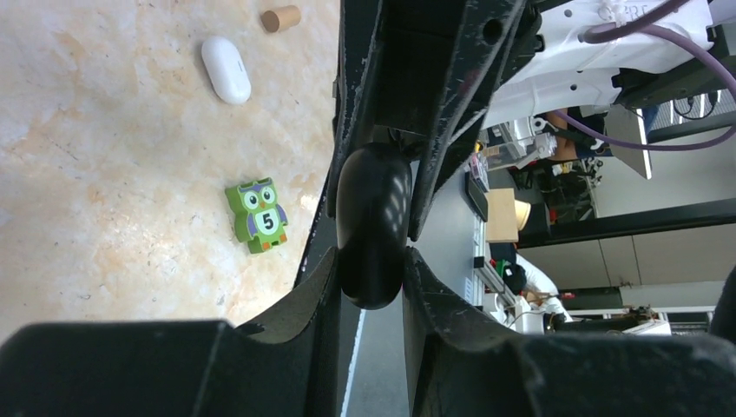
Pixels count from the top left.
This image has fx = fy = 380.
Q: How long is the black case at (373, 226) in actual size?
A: 56 mm
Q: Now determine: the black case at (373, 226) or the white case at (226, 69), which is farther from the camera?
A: the white case
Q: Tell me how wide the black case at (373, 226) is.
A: 23 mm
